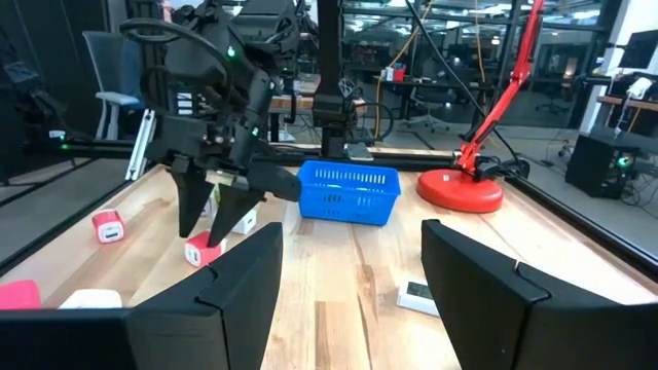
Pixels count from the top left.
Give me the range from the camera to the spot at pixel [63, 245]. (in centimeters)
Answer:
Measured from the camera, the spot at pixel [63, 245] is 39.4 centimeters away.
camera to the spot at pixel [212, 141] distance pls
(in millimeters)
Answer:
Along the camera's viewing axis, the spot at pixel [212, 141] is 321 millimeters out.
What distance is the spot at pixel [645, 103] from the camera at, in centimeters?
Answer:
The distance from the camera to the spot at pixel [645, 103] is 276.7 centimeters.
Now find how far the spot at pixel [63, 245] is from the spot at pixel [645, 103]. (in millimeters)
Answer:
Going straight from the spot at pixel [645, 103] to the spot at pixel [63, 245] covers 3876 millimeters.
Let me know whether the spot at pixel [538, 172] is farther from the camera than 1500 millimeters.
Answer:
yes
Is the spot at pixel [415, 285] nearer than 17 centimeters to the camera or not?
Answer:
no
